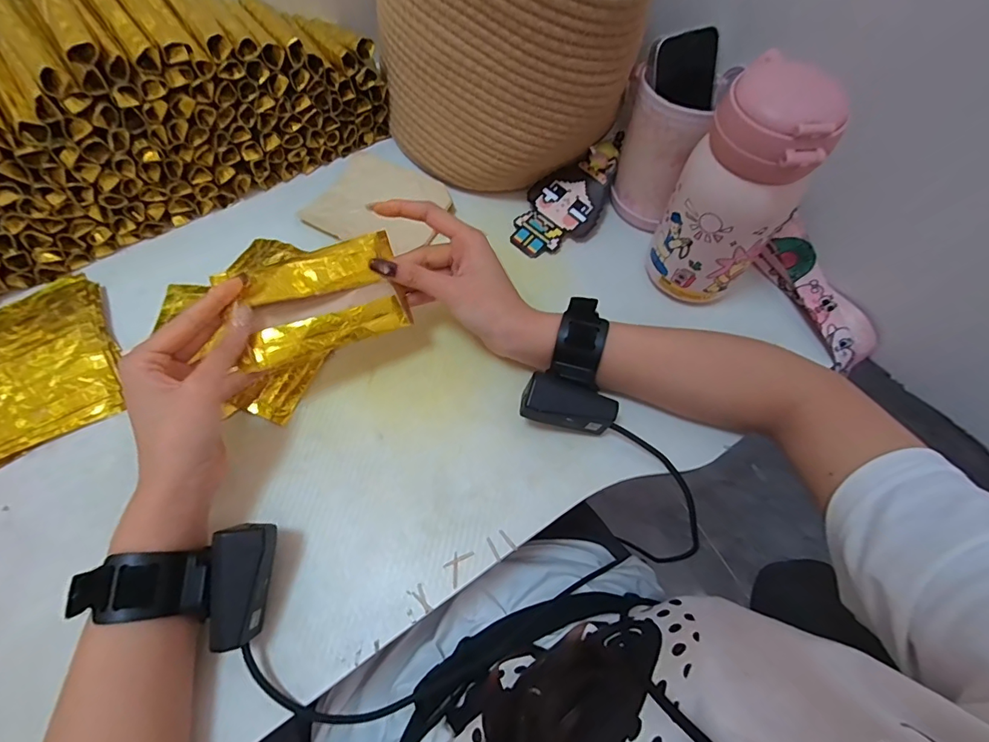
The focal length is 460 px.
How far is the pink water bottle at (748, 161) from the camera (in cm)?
35.3
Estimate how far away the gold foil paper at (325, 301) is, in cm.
33.9
